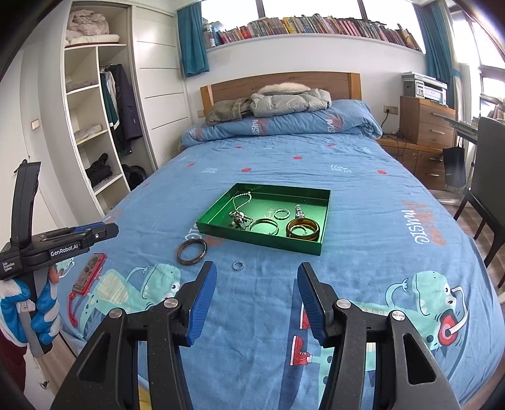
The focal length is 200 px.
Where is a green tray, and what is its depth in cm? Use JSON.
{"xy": [269, 198], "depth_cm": 57.6}
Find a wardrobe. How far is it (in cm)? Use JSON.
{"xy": [160, 140], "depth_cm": 150.5}
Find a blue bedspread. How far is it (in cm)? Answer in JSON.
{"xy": [395, 249], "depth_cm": 33.8}
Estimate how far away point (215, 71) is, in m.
1.559
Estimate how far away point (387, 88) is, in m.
1.267
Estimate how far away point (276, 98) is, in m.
1.246
